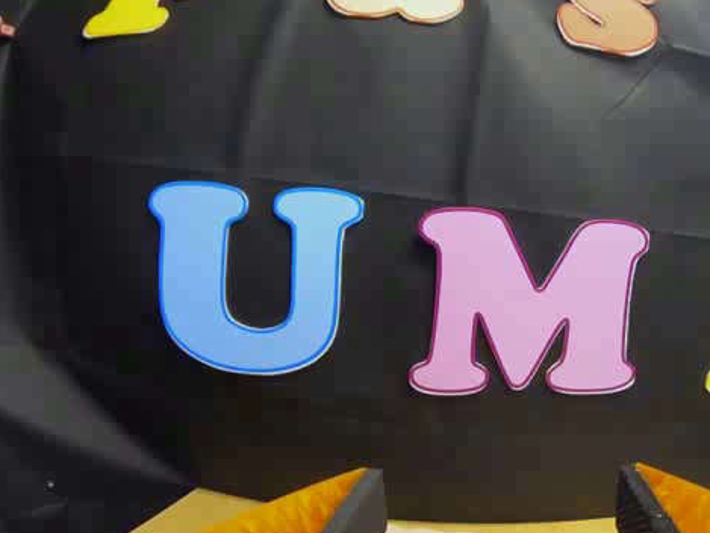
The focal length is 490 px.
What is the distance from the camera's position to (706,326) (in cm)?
61.0

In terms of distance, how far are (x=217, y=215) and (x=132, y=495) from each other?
2.003ft

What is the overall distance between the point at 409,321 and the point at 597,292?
27.9 centimetres

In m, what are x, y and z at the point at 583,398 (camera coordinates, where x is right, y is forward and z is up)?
(0.332, 0.646, -0.234)

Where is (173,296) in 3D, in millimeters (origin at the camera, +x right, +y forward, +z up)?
(-292, 734, -53)

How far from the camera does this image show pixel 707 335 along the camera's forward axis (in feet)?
2.00

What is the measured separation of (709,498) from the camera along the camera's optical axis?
0.09 metres

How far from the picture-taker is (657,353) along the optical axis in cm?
62.7

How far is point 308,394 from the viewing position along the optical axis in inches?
28.63

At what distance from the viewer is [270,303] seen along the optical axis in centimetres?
71.3

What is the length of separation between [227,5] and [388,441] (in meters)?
0.88

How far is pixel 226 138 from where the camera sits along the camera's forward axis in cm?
72.1

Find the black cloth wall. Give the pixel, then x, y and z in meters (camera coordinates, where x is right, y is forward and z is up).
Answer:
[595, 137], at (0.365, 0.660, 0.233)

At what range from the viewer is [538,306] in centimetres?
65.2

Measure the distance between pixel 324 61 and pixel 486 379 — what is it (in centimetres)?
61.5
